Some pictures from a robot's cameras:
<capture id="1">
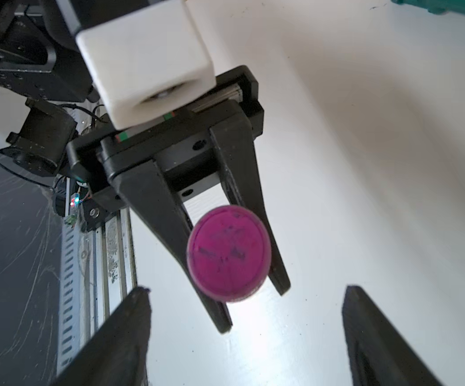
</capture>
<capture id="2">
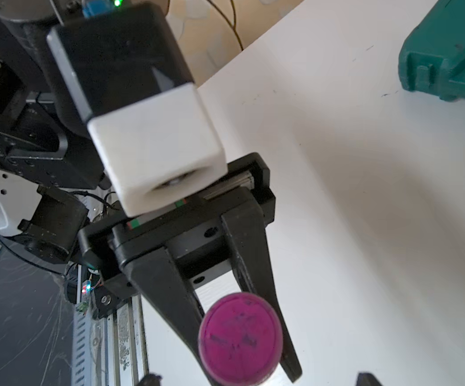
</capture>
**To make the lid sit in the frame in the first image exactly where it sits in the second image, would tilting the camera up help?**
Yes.

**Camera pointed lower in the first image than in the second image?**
Yes.

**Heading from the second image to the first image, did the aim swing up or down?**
Down.

